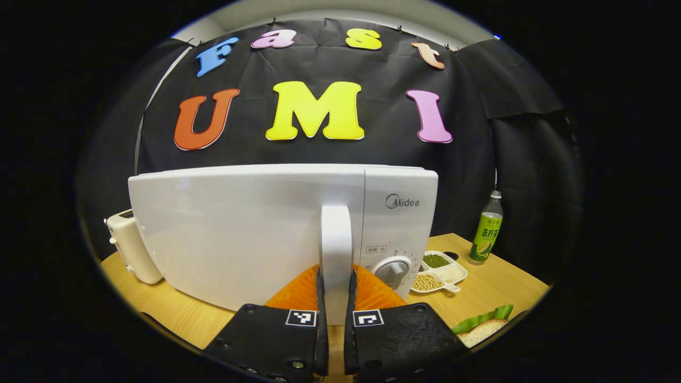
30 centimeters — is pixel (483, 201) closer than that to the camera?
No.
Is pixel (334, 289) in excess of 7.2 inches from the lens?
No.
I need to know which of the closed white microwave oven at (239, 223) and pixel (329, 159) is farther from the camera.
Pixel (329, 159) sits farther back.
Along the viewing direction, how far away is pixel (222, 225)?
Pixel (222, 225) sits about 12.3 centimeters away.
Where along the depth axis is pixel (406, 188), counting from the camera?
The camera is 13.2 centimeters from pixel (406, 188).
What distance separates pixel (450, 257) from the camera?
Maybe 34.0 centimeters.
